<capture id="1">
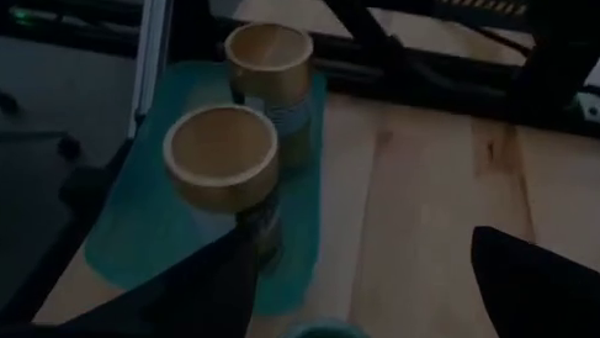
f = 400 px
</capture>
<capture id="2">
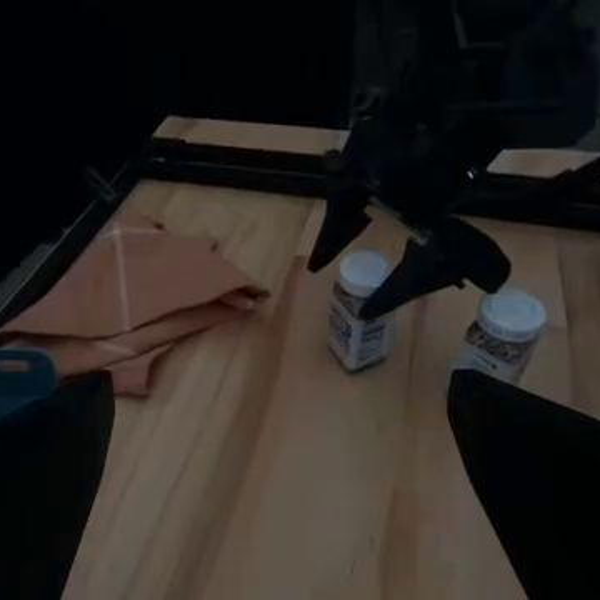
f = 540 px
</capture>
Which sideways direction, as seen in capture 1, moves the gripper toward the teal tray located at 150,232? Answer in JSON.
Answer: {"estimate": "left"}
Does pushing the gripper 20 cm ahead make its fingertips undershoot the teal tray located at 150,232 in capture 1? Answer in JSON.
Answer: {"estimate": false}
